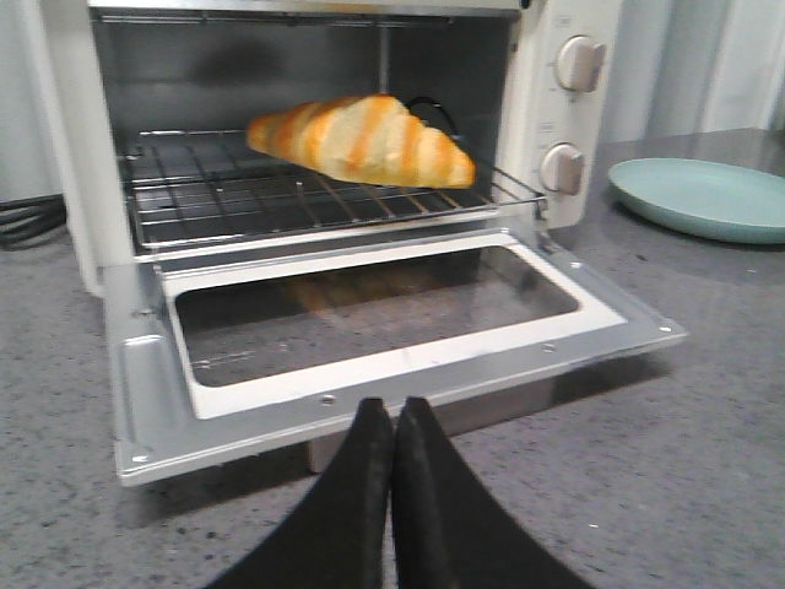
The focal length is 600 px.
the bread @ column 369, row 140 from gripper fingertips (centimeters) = 29
